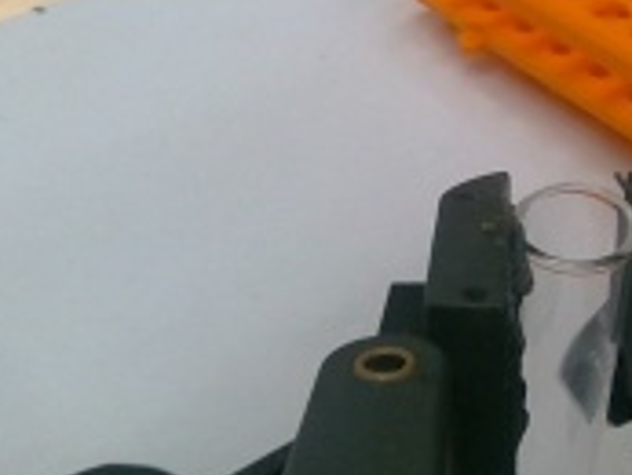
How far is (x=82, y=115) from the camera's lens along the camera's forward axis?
1.162ft

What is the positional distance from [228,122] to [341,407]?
283 millimetres

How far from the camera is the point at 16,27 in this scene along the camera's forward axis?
0.404 m

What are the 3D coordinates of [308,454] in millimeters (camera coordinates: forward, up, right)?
(65, -17, 0)

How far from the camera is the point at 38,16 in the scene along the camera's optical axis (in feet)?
1.343

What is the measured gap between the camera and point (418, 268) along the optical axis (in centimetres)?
27.9

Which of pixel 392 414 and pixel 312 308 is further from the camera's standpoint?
pixel 312 308

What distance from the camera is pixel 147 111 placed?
353 mm

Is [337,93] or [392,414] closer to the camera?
[392,414]

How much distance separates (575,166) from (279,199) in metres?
0.117

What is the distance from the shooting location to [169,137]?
1.114 feet

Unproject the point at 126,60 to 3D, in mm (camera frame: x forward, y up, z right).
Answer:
(379, 79, -82)

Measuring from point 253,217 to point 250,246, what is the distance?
1.4 centimetres

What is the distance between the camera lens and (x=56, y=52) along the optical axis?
0.387 meters

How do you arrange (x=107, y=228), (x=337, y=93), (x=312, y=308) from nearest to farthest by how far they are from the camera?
1. (x=312, y=308)
2. (x=107, y=228)
3. (x=337, y=93)

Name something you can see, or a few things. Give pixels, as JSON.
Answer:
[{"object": "clear tube", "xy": [571, 341]}]

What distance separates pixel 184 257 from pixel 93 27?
15.9 centimetres

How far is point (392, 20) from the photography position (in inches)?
15.13
